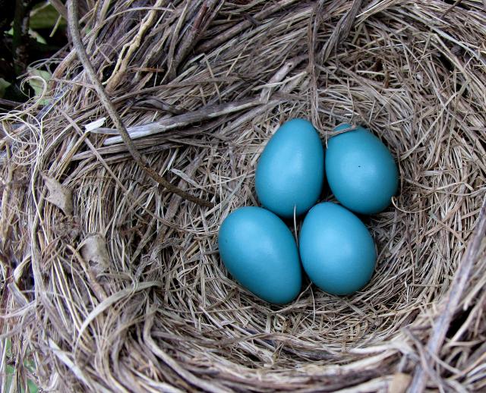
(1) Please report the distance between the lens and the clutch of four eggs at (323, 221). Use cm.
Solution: I'd estimate 21.0cm.
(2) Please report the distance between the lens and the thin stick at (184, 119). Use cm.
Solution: I'd estimate 21.9cm.
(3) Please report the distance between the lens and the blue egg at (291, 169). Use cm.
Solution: I'd estimate 21.4cm.
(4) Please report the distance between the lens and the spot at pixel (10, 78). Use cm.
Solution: I'd estimate 24.1cm.
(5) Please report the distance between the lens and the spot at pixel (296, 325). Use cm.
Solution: I'd estimate 21.3cm.
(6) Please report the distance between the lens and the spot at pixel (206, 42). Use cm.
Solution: I'd estimate 22.6cm.
